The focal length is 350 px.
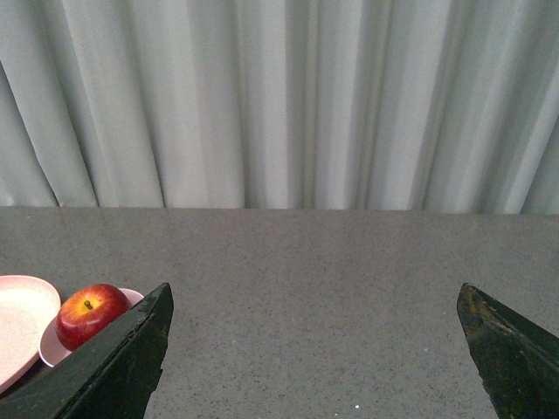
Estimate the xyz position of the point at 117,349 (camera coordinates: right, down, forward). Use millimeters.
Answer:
(-34, 28, 72)

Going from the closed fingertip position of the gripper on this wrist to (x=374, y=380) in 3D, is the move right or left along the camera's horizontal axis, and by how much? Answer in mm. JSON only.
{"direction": "right", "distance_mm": 99}

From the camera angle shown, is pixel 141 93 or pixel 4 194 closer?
pixel 141 93

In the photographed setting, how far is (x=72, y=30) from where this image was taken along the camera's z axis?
0.547 metres

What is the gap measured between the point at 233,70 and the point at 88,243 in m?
0.412

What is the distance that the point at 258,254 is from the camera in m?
0.599

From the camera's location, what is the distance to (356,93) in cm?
63.5

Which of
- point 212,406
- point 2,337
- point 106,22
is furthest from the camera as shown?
point 106,22

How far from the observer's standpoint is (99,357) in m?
0.069

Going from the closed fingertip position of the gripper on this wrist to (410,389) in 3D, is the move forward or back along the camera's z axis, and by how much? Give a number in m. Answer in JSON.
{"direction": "forward", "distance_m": 0.282}

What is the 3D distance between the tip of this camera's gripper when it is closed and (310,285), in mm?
440

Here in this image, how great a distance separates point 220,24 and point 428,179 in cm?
51.3

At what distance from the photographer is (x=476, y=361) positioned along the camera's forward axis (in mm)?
91

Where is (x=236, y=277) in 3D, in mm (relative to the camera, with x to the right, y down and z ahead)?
(-69, 100, 549)

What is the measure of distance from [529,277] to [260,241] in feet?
1.452

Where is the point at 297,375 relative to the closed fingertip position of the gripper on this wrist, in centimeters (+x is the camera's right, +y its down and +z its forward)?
(1.2, 16.4, 29.7)

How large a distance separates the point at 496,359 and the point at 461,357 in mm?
398

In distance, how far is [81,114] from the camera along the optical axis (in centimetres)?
65.7

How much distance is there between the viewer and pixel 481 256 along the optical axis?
593 millimetres

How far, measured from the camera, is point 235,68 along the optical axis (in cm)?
62.0

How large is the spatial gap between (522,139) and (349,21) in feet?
1.324

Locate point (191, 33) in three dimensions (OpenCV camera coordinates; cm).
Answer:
(-14.3, -29.3, 56.1)

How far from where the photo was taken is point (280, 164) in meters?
0.704

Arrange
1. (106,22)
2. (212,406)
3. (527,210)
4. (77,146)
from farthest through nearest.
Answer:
(527,210) → (77,146) → (106,22) → (212,406)

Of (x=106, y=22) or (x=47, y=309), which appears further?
(x=106, y=22)

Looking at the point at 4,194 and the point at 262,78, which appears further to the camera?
the point at 4,194

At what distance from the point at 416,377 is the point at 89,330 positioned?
363 mm
